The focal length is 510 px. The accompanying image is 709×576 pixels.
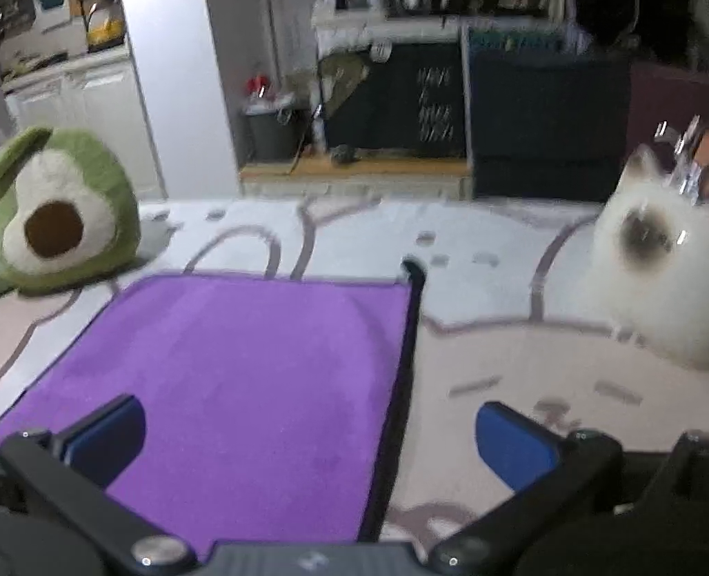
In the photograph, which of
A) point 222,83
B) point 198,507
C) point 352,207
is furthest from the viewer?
point 222,83

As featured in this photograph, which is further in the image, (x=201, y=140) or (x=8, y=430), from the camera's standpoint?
(x=201, y=140)

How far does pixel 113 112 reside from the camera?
222.8cm

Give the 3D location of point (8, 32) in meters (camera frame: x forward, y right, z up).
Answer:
(2.533, -2.270, 1.726)

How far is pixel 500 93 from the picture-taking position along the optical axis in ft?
3.39

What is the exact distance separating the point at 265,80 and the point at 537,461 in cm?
242.7

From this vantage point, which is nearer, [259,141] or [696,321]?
[696,321]

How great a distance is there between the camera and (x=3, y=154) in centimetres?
44.4

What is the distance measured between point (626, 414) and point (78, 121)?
273.9cm

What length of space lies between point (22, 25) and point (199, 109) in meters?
1.76

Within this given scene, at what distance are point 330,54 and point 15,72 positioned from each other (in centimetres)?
196.9

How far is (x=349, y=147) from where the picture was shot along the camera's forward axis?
7.145ft

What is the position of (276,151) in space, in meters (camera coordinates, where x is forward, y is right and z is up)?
(2.238, -0.344, 0.615)

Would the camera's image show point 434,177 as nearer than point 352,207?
No

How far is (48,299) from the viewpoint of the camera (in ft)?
1.57

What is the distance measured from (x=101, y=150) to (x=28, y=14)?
10.126 feet

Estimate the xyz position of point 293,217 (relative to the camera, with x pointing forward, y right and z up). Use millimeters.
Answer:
(580, -69, 80)

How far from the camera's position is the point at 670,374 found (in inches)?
12.48

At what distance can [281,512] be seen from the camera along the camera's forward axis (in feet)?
0.85

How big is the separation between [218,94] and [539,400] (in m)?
2.09

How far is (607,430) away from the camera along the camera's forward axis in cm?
28.7

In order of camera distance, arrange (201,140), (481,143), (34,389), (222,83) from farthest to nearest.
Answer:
1. (201,140)
2. (222,83)
3. (481,143)
4. (34,389)

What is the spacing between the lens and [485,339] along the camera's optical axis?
37.4cm
